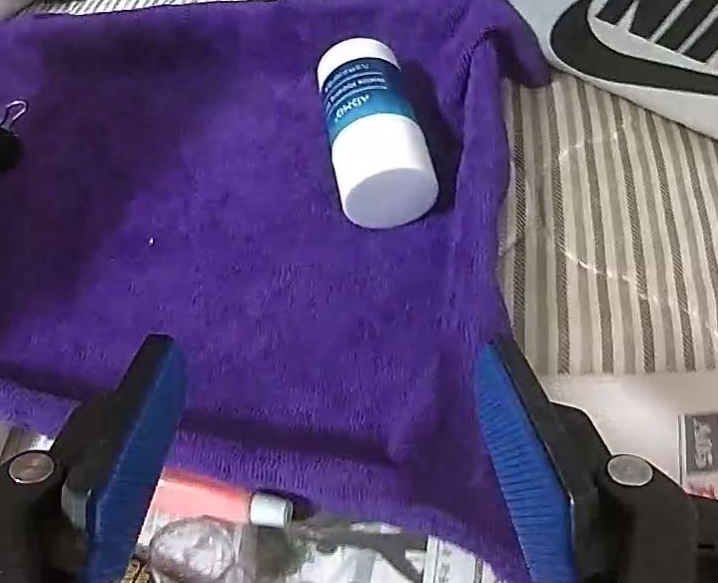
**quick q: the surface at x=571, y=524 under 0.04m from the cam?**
no

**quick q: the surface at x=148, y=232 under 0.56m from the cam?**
yes

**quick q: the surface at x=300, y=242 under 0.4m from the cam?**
yes

